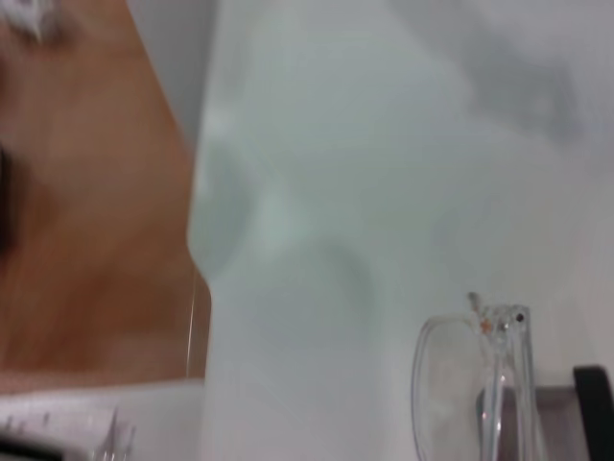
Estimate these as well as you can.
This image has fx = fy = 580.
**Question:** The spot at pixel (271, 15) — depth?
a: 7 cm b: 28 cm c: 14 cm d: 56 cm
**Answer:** d

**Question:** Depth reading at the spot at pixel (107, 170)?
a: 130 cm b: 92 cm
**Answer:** a

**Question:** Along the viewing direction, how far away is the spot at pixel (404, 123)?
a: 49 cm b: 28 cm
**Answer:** a

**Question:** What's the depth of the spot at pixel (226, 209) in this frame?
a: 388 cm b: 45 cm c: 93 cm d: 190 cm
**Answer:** b

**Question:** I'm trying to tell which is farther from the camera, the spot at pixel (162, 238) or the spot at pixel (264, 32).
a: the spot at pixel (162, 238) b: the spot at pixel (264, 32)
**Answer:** a

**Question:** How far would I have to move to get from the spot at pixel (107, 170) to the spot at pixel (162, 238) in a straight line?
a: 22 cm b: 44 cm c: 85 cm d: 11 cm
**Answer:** a

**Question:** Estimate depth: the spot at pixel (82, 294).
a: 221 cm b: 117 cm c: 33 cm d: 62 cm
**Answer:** b

